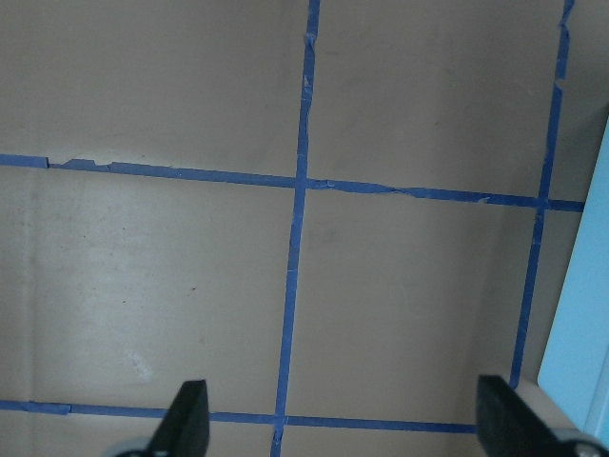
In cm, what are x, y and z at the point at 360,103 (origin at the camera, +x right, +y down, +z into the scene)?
(5.0, -11.6, 41.1)

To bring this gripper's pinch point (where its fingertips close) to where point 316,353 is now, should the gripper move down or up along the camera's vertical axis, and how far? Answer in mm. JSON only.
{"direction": "down", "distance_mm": 67}

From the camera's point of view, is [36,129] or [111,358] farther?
[111,358]

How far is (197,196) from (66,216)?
0.123m

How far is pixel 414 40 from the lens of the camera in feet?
1.330

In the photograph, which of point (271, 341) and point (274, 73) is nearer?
point (274, 73)

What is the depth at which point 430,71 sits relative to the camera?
1.345 ft

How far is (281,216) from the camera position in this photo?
0.422m

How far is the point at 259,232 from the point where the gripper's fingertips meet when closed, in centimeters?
27.4

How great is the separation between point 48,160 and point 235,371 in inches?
10.48

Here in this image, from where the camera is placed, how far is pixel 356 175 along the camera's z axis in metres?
0.420

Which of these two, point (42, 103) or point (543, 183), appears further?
point (543, 183)

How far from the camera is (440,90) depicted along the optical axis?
41.3 centimetres

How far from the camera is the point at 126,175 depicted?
0.410 metres

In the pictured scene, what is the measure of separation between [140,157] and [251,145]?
0.338 ft

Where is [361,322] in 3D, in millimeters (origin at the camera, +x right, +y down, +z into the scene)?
(54, 93, 440)

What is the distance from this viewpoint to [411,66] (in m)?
0.409

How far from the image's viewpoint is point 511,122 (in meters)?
0.420

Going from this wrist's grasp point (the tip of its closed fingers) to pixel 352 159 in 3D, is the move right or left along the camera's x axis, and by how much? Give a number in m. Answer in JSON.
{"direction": "right", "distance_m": 0.032}

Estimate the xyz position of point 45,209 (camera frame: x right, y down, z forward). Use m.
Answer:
(-0.243, -0.017, 0.410)

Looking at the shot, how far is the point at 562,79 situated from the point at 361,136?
0.653ft

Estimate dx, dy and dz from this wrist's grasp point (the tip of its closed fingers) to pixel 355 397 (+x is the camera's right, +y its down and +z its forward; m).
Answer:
(0.038, 0.114, 0.290)

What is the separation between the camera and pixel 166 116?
0.404 m

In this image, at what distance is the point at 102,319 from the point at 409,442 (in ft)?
1.098

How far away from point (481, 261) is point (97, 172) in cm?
37.6
